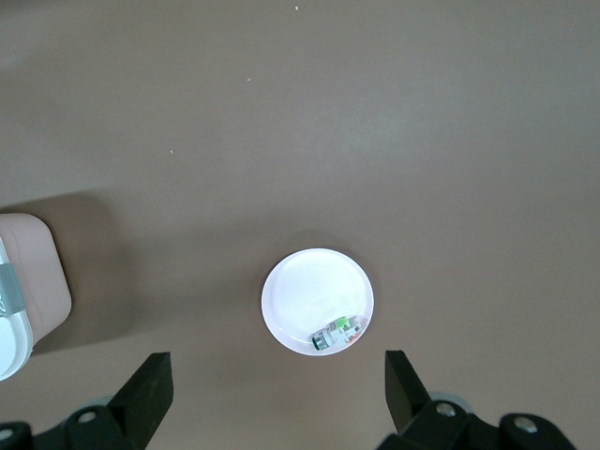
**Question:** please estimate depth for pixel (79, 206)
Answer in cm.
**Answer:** Roughly 59.4 cm

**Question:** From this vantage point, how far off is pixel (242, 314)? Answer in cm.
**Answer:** Roughly 62.0 cm

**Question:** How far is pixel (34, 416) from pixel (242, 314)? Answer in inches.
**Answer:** Roughly 16.9 in

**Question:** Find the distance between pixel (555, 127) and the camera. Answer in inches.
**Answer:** Roughly 22.5 in

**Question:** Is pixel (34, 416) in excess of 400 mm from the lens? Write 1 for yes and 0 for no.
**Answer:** 1

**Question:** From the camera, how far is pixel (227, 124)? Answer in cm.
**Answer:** Roughly 57.4 cm

